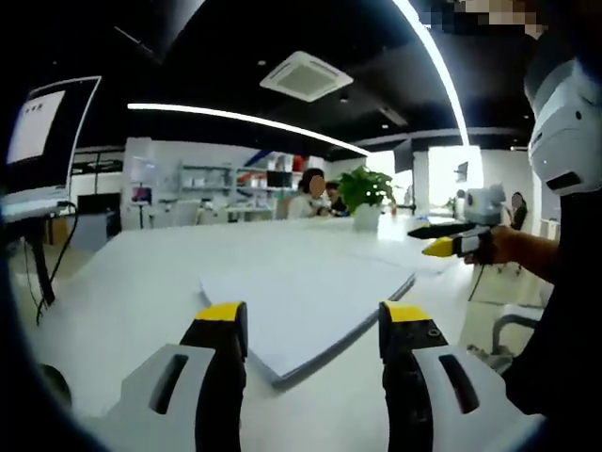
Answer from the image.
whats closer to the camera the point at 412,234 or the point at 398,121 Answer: The point at 412,234.
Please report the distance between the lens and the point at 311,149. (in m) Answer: 6.27 m.
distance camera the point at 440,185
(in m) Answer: 4.73 m.
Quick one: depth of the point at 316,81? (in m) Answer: 2.18 m.
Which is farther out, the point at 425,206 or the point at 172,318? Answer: The point at 425,206.
